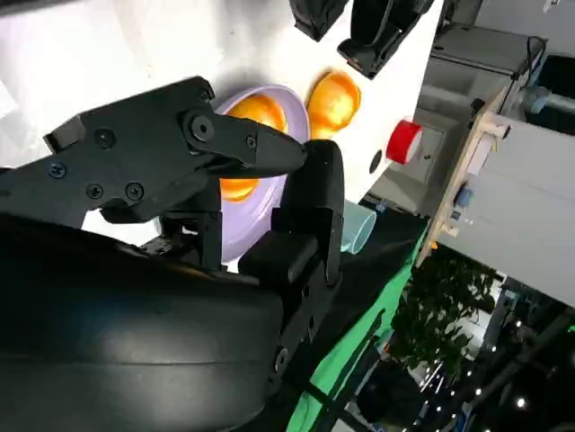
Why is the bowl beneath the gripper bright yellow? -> The bowl beneath the gripper is not bright yellow; it is light purple.
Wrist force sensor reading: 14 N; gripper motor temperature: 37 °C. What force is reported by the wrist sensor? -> The wrist sensor reports a force of 14 N.
Give the depth of the point at [435, 148] relative to the camera. I need it in meters. Leave out the unit. -> 2.16
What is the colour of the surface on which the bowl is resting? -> The bowl is resting on a white surface.
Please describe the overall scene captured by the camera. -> A black robotic gripper extends over a white table, above a light purple bowl containing golden-brown items that resemble bread rolls. Another similar item lies beside the bowl, and a red and white cylindrical object and a translucent bluish-green object are also visible. The background appears to be an indoor workspace with green fabric, a plant and small lights.
